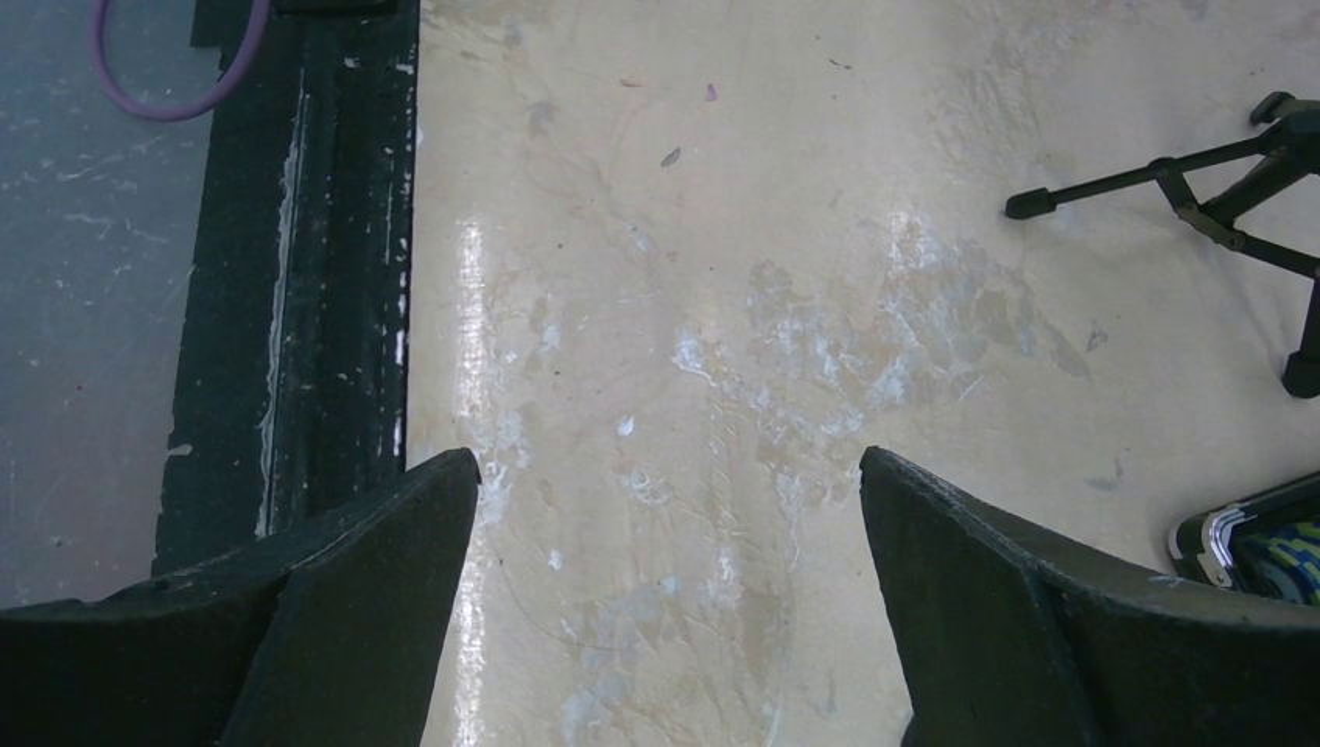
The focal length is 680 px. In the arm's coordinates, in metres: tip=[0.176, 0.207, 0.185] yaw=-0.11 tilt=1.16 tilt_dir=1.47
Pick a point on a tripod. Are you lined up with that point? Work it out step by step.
Tripod: at (1284, 143)
Where the gripper would land if lowered vertically: (670, 566)
Offset right in the picture ≈ 0.251 m
Offset up in the picture ≈ 0.159 m
Picture right, in the arm's axes = (cos(yaw), sin(yaw)) = (cos(-0.11), sin(-0.11)) = (0.994, -0.110)
Picture up, in the arm's axes = (-sin(yaw), cos(yaw)) = (0.110, 0.994)
Move = offset right · picture right + offset up · picture up = 0.251 · (0.994, -0.110) + 0.159 · (0.110, 0.994) = (0.267, 0.130) m
Goal = tip + move = (0.176, 0.207) + (0.267, 0.130) = (0.443, 0.337) m
Distance to move = √(0.267² + 0.130²) = 0.297 m
Lined up (within 0.02 m)? 0.297 ≥ 0.02, so no
